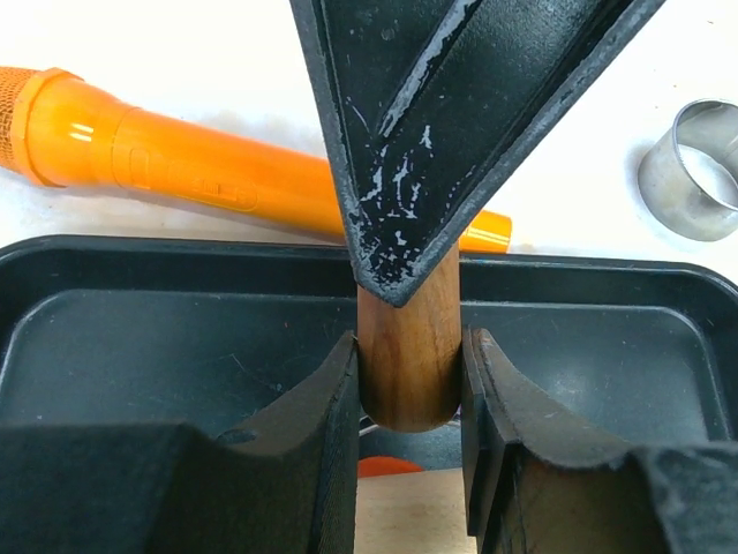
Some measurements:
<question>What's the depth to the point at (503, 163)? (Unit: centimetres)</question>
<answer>9.0 cm</answer>
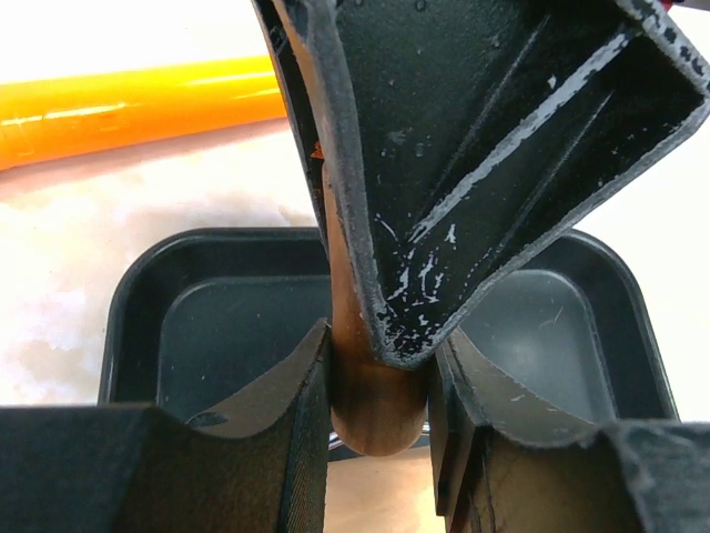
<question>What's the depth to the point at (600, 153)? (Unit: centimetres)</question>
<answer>8.2 cm</answer>
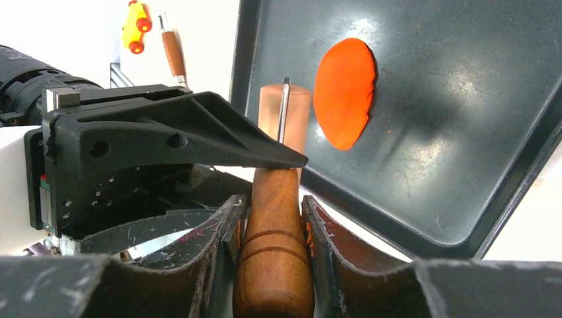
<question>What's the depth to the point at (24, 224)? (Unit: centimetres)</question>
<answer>12.7 cm</answer>
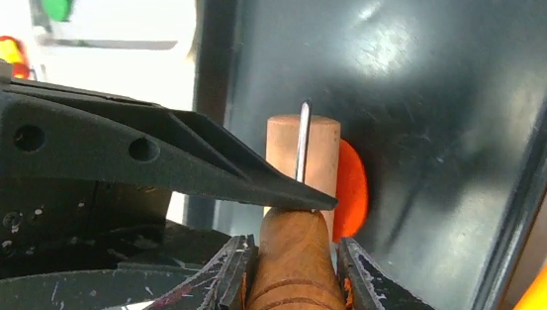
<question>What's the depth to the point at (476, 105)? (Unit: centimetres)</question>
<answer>20.3 cm</answer>
